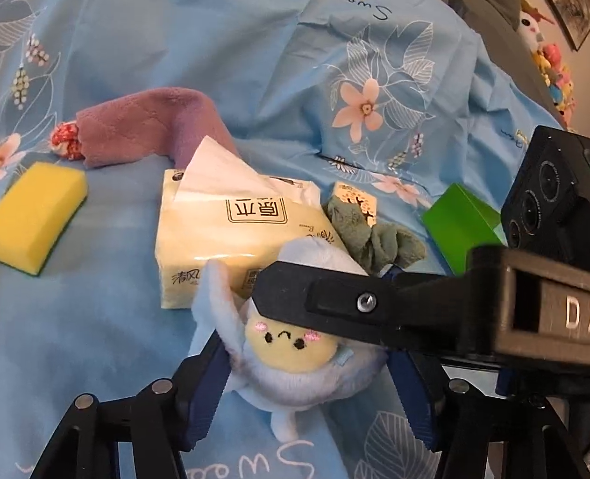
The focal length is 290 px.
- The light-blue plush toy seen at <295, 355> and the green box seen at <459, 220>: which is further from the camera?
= green box
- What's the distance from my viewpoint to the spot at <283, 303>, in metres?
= 0.083
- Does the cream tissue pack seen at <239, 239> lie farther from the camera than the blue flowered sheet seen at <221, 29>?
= No
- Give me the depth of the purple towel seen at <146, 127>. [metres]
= 0.244
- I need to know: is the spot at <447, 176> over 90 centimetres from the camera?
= No
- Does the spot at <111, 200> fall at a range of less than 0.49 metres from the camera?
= Yes
